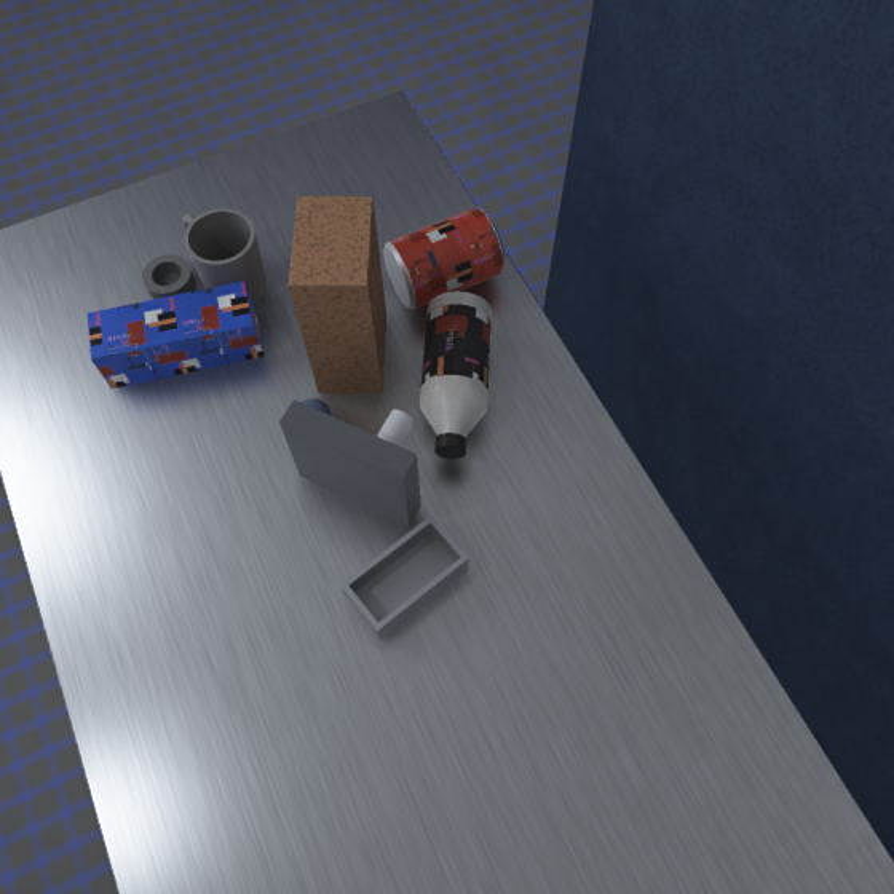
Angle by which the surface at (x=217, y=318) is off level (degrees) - 0 degrees
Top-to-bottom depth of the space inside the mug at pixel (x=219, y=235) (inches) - 3.0 inches
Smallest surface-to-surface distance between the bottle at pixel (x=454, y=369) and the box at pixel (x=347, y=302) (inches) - 1.6 inches
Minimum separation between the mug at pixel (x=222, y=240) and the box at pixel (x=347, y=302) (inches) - 2.8 inches
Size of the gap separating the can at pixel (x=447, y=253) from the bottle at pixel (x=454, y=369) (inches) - 0.4 inches
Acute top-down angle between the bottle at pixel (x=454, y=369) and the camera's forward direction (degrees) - 4 degrees
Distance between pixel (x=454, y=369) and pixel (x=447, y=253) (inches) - 5.3 inches
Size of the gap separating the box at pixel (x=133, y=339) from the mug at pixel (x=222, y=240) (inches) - 0.3 inches
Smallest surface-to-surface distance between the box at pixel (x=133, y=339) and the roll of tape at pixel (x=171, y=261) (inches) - 1.4 inches
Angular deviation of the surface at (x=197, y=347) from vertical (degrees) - 0 degrees
